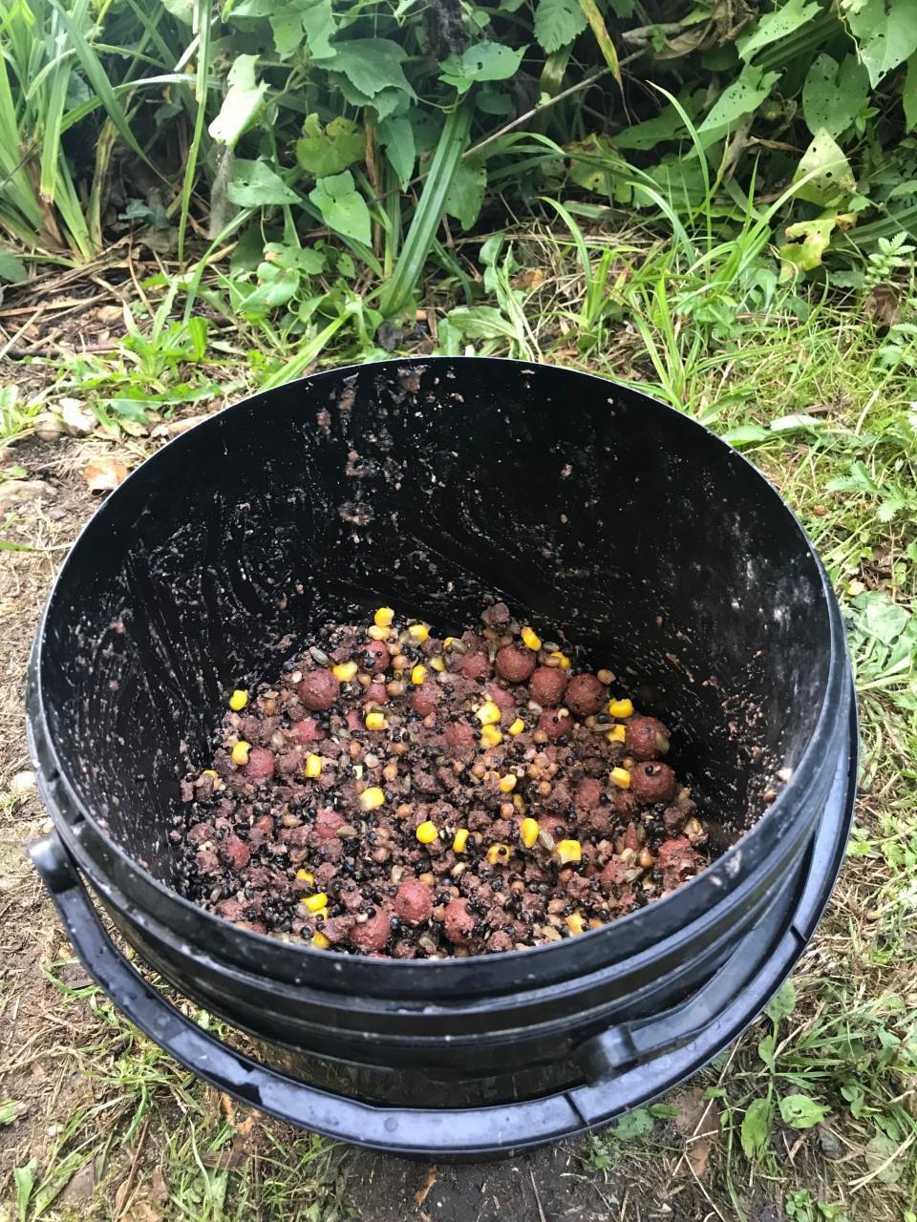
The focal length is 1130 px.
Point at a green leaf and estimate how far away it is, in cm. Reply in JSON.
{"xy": [372, 65], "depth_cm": 58.1}
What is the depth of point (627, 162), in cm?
69.5
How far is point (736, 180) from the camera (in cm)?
69.5
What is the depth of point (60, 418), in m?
0.669
